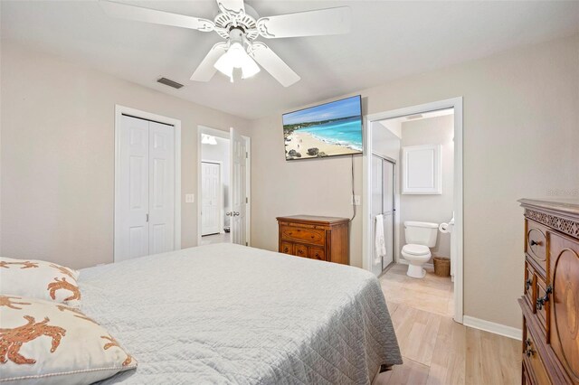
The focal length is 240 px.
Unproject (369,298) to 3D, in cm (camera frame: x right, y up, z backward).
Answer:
(45, -60, -135)

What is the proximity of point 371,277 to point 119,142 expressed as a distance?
9.25ft

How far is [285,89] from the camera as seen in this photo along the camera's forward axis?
2857 millimetres

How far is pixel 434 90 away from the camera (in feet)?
7.87

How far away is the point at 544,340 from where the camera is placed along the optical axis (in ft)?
2.86

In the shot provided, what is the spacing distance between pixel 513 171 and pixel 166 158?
11.9 feet

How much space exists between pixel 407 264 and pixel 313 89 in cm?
321

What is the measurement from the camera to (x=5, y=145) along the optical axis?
1.93 metres

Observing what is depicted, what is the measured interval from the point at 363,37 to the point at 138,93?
2456mm

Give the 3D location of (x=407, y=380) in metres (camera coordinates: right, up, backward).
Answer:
(0.78, -1.25, -1.57)

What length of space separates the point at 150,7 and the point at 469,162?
2867mm

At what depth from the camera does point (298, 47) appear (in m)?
2.00

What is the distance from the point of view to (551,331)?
2.74ft

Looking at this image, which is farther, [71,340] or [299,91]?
[299,91]

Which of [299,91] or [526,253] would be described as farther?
[299,91]

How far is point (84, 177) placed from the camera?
2346mm

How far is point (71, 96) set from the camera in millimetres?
2260

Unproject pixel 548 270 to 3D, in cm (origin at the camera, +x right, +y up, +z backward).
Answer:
(96, -29, -88)

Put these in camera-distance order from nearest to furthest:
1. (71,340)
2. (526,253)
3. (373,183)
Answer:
(71,340) < (526,253) < (373,183)

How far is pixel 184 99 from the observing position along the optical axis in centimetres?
315

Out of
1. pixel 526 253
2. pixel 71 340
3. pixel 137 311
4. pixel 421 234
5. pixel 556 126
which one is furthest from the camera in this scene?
pixel 421 234

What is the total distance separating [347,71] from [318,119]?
78 cm

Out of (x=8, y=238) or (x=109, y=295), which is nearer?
(x=109, y=295)
